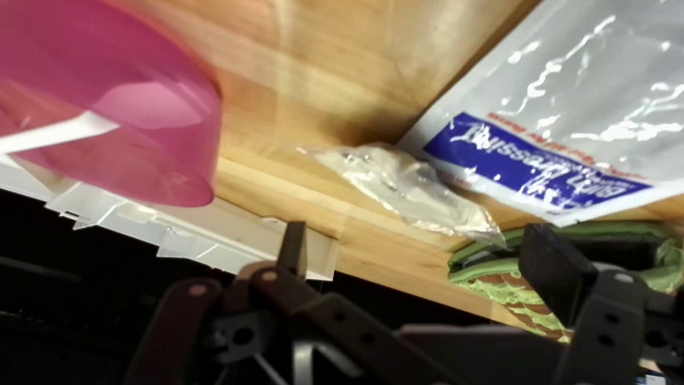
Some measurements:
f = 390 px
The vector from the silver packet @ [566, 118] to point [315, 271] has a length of 0.244 m.
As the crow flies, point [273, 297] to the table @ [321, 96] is 0.095 m.
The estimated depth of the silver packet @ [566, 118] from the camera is 0.143 m.
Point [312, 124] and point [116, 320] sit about 0.888 m from each other.
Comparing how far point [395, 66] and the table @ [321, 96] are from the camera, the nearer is point [395, 66].
